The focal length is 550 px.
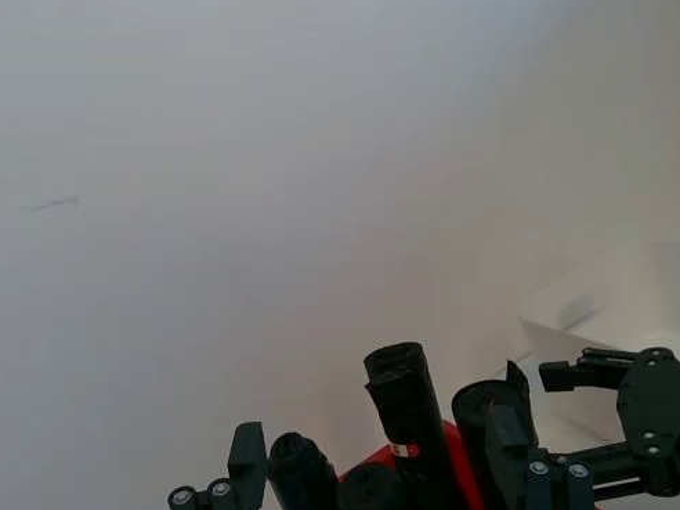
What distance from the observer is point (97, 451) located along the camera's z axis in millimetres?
457

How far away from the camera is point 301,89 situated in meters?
0.509

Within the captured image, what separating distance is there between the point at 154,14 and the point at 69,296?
0.788ft

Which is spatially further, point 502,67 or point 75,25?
point 502,67

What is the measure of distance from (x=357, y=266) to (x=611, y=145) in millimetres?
392

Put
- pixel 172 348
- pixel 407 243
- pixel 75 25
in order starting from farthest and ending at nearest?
pixel 407 243, pixel 172 348, pixel 75 25

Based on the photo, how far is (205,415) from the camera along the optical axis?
0.495m

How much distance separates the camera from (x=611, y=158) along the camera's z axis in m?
0.692

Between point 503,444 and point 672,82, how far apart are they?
0.756 metres

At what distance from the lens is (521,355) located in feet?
2.156

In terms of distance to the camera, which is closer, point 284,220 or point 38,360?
point 38,360

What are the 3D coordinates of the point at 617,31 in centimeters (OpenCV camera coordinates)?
(35.2, -28.4, 67.5)

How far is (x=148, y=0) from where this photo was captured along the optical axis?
17.56 inches

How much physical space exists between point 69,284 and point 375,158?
0.983 ft

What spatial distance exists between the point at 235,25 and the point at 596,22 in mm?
455

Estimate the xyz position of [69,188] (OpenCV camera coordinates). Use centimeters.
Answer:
(-21.4, -5.3, 43.4)

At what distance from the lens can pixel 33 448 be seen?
1.432 feet

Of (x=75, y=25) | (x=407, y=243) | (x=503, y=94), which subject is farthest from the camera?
(x=503, y=94)

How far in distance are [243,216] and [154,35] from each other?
0.549 ft

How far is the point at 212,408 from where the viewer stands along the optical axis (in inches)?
19.58

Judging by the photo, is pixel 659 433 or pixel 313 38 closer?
pixel 659 433

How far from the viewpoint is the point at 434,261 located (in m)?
0.591

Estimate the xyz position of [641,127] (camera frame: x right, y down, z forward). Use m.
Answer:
(0.404, -0.170, 0.712)
